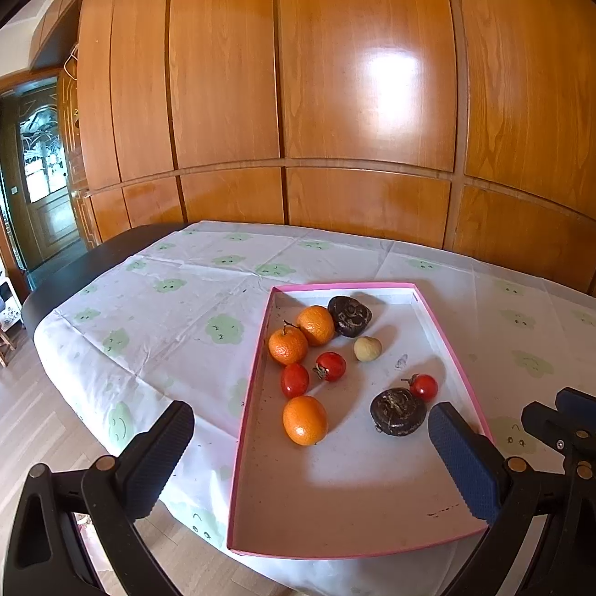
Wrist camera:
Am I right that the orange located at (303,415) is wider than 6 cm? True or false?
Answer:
false
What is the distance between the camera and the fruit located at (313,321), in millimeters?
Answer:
287 mm
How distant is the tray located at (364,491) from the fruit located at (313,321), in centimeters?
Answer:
17.0 cm
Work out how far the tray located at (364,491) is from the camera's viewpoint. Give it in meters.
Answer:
0.176 m
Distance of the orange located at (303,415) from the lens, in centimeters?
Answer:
20.0 cm
